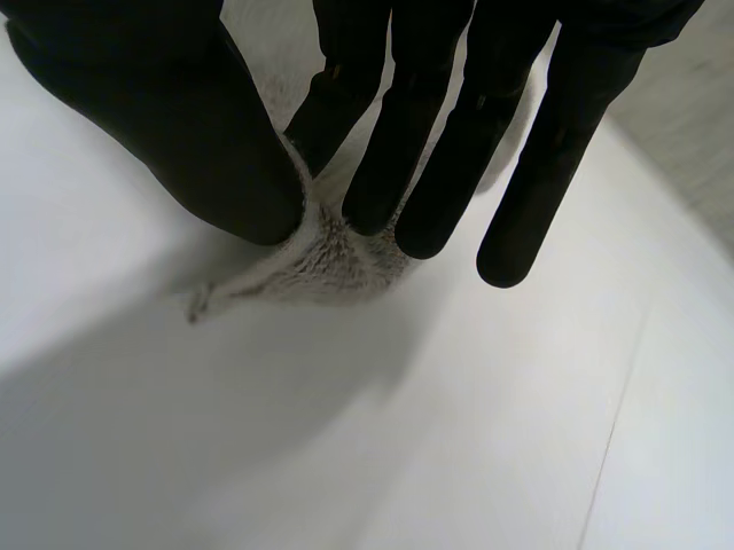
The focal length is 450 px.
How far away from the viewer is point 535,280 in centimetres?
27.0

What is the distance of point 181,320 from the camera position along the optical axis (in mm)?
151

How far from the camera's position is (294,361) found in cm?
16.6
